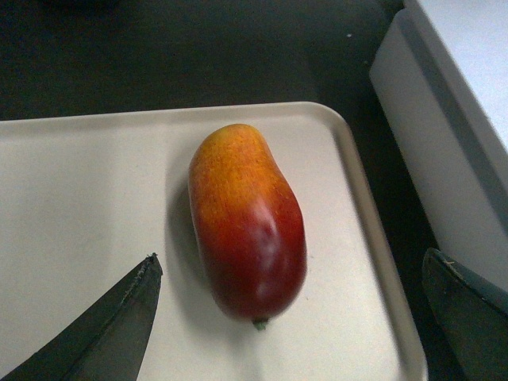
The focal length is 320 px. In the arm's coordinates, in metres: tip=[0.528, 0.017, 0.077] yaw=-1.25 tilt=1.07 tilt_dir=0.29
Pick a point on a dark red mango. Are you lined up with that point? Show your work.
Dark red mango: at (247, 223)
Going straight down, the gripper lands at: (276, 308)
Error right in the image ≈ -0.013 m
Error up in the image ≈ 0.036 m
Image right, in the arm's axes = (cos(yaw), sin(yaw)) = (cos(-1.25), sin(-1.25)) = (0.315, -0.949)
Image up, in the arm's axes = (-sin(yaw), cos(yaw)) = (0.949, 0.315)
Move = error right * image right + error up * image up = -0.013 * (0.315, -0.949) + 0.036 * (0.949, 0.315) = (0.030, 0.024) m
Target = tip + move = (0.528, 0.017) + (0.030, 0.024) = (0.558, 0.041) m
Length of the move = sqrt(0.030^2 + 0.024^2) = 0.038 m
Lined up (within 0.02 m)? 0.038 >= 0.02, so no
